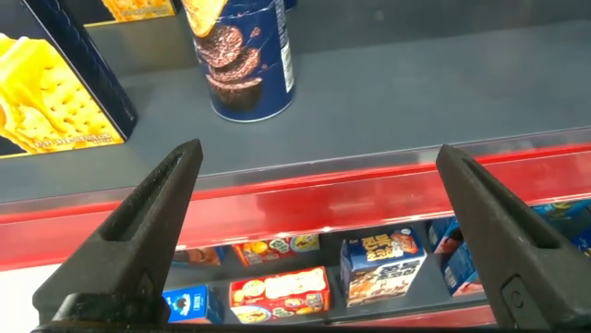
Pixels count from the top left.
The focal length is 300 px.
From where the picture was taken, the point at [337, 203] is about 19 centimetres away.
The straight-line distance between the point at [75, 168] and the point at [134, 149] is 4 centimetres.
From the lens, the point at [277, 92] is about 21 centimetres away.
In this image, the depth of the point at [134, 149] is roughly 22 centimetres.
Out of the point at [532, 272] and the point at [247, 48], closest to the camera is the point at [532, 272].
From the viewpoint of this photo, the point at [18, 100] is 18 centimetres away.
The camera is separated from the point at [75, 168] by 21 centimetres.
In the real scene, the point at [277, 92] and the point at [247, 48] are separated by 4 centimetres, point to point.
